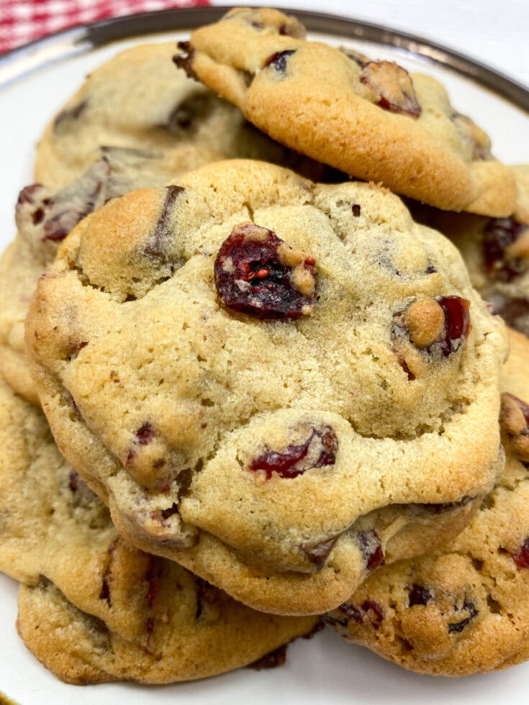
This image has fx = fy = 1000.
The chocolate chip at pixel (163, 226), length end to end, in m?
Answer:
0.011 m end to end.
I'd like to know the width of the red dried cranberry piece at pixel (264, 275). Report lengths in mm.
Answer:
Around 16 mm across.
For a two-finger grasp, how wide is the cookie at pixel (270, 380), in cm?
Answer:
That'd be about 7.2 cm.
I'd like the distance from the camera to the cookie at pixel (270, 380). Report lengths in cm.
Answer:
It's about 14.5 cm away.
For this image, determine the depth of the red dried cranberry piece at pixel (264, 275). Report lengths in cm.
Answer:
Around 14.5 cm.
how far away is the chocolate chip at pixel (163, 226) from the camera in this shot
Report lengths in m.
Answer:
I'd say 0.151 m.
